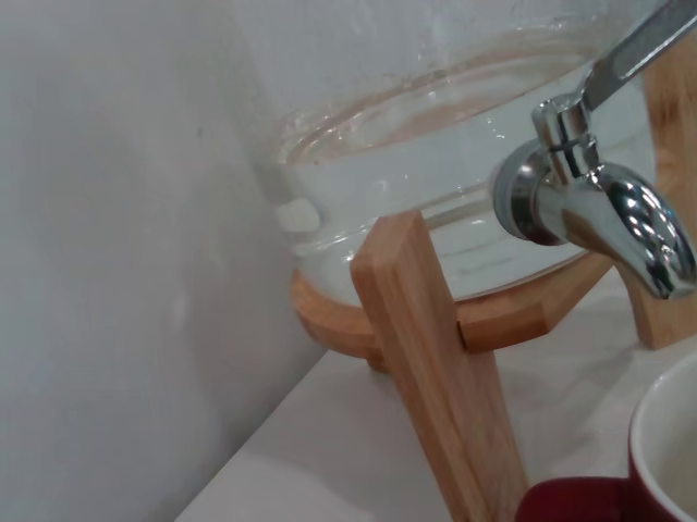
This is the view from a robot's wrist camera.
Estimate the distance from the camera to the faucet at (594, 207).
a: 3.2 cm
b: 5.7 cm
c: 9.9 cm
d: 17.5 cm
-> d
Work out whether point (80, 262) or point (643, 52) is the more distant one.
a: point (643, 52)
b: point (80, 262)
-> b
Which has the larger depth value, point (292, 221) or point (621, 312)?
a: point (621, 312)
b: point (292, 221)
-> a
